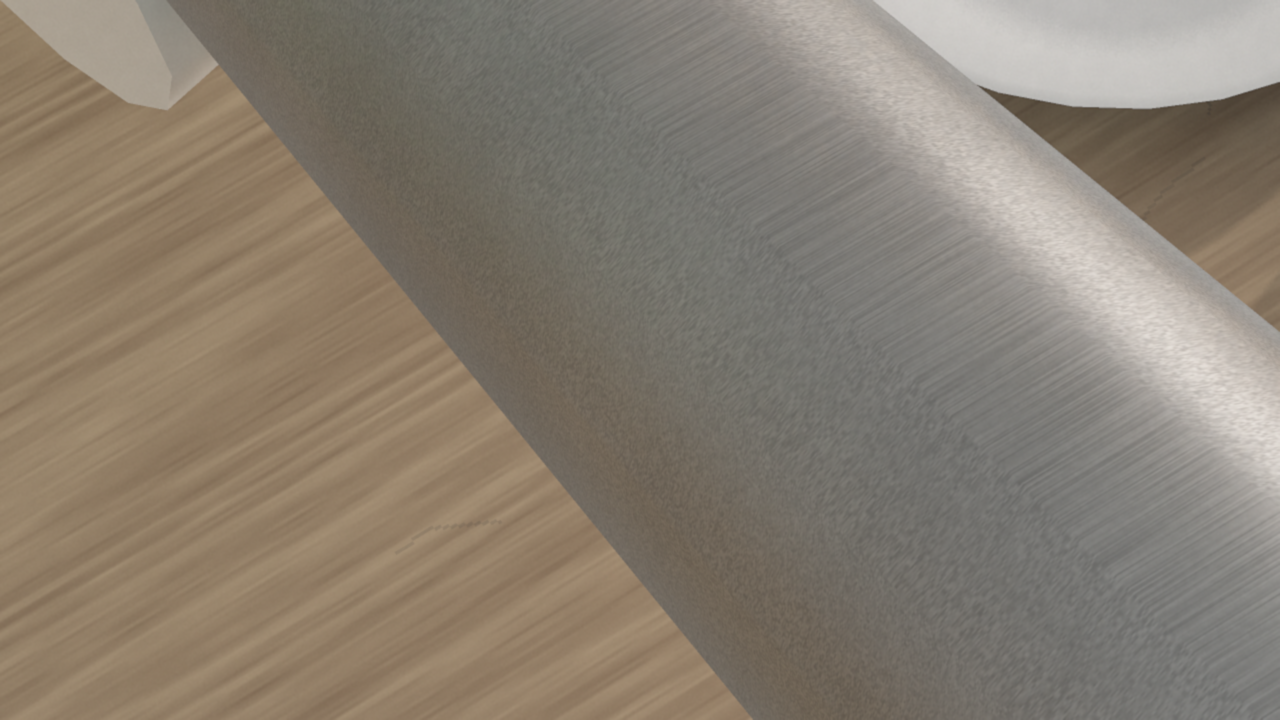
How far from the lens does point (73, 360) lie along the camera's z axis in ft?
2.177

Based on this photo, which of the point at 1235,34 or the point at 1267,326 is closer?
the point at 1267,326

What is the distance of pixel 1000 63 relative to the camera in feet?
2.196

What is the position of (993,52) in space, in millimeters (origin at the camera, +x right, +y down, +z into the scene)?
(75, -66, 672)

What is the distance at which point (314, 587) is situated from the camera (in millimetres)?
647

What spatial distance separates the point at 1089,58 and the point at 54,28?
0.234 m

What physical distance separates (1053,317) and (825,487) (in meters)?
0.028

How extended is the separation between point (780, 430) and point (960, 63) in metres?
0.355

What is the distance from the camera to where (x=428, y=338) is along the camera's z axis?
66.6 cm

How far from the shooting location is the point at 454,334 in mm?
389

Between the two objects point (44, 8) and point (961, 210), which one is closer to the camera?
point (961, 210)

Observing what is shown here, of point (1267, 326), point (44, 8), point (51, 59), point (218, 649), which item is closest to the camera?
point (1267, 326)

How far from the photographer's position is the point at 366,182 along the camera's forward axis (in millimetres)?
404

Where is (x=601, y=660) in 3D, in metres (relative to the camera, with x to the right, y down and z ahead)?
(-0.008, 0.061, 0.642)

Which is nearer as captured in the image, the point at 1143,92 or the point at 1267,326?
the point at 1267,326

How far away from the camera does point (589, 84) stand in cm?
36.8

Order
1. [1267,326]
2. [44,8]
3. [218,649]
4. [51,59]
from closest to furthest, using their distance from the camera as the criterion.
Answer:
[1267,326]
[44,8]
[218,649]
[51,59]

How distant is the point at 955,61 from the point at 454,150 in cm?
30.1

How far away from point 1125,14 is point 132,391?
0.752ft

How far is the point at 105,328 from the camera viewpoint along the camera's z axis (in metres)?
0.666

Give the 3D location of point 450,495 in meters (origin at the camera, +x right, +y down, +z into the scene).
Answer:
(-0.039, 0.028, 0.654)

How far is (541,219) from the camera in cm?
36.3

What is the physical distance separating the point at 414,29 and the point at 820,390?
98mm
